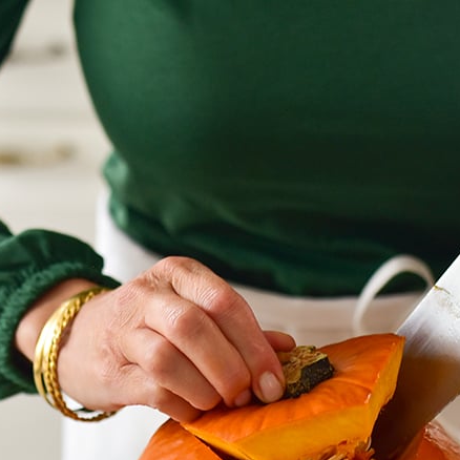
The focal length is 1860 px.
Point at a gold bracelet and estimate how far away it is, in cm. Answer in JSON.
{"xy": [53, 357], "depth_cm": 100.8}
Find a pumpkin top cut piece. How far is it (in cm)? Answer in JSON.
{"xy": [313, 409], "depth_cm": 88.5}
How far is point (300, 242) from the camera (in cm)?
121.1
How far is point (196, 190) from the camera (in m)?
1.181
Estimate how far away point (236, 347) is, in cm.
91.3
